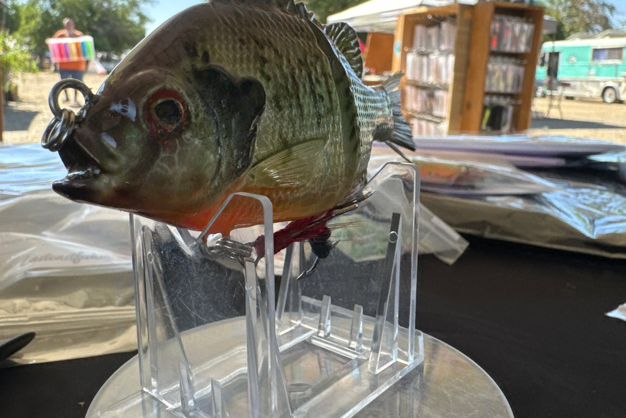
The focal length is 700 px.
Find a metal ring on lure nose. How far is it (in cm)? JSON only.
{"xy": [63, 114], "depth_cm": 21.9}
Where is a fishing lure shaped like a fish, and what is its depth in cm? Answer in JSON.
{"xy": [230, 115], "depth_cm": 22.4}
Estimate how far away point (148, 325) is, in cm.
26.6
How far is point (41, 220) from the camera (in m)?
0.332
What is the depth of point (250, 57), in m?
0.228
